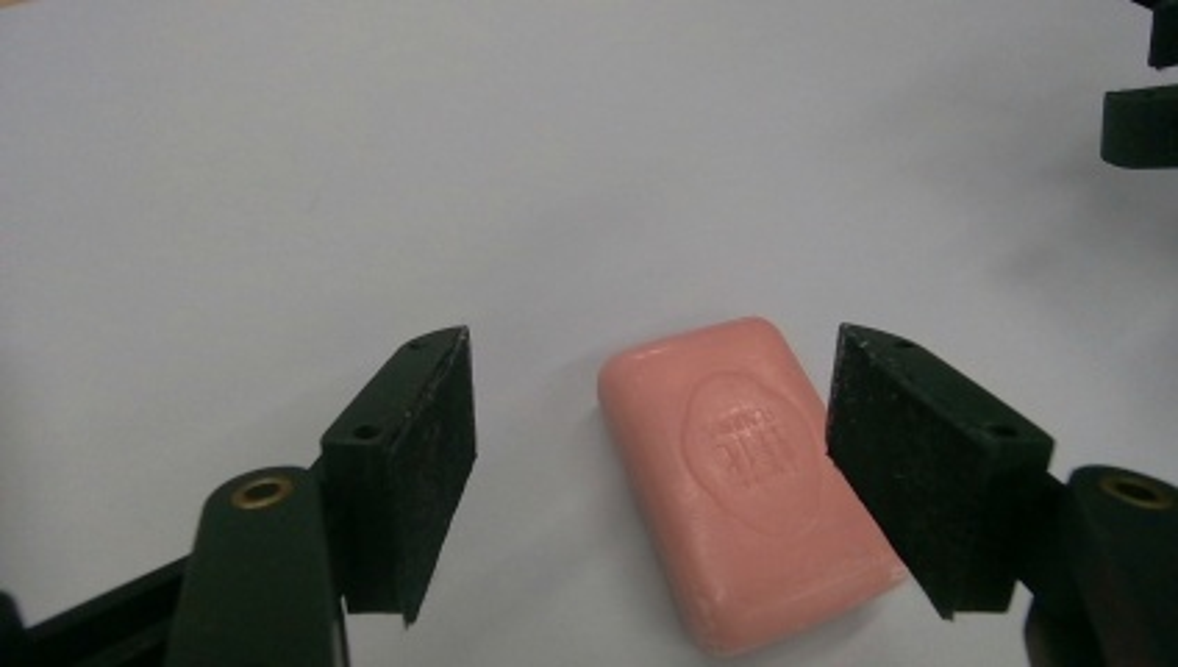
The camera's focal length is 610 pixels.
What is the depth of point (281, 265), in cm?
20.6
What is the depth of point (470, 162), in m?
0.236
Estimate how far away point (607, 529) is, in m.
0.162
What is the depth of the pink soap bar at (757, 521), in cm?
14.3
